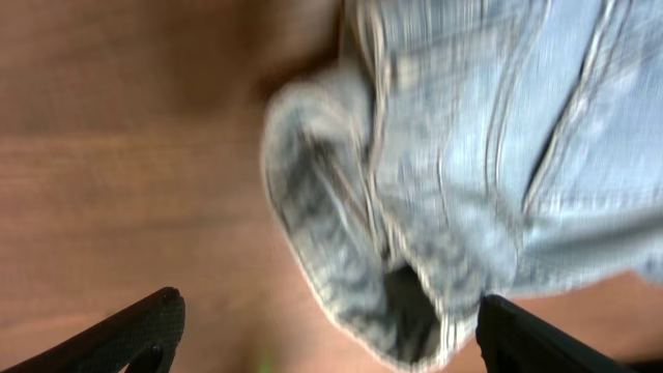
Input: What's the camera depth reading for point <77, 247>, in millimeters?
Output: 243 mm.
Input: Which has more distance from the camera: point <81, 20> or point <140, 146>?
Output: Point <140, 146>.
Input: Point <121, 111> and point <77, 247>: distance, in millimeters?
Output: 121 mm.
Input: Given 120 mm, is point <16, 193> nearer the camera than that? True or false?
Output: False.
